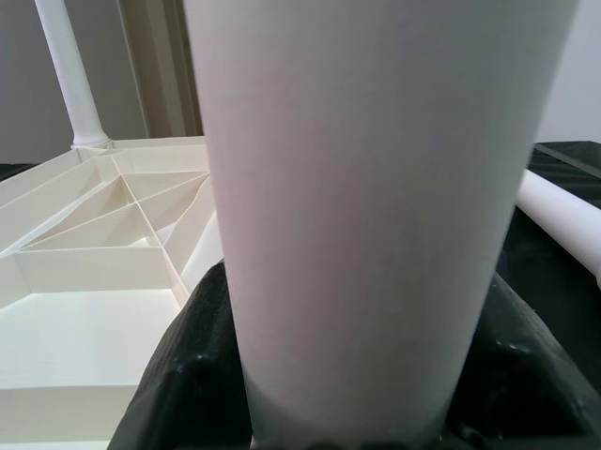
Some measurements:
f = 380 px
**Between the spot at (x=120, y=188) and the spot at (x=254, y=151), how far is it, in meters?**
Measured in 3D, the distance from the spot at (x=254, y=151) to the spot at (x=120, y=188) is 0.380 meters.

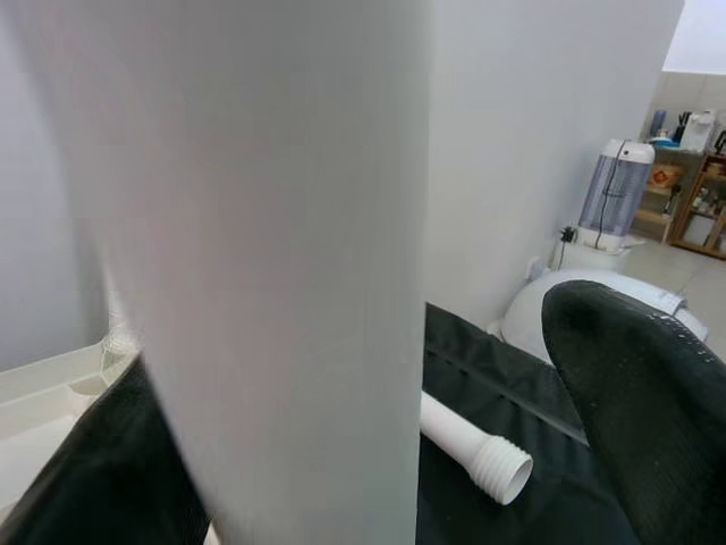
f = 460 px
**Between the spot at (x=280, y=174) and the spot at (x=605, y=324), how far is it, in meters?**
Measured in 3D, the distance from the spot at (x=605, y=324) to the spot at (x=280, y=174) is 0.061 meters.

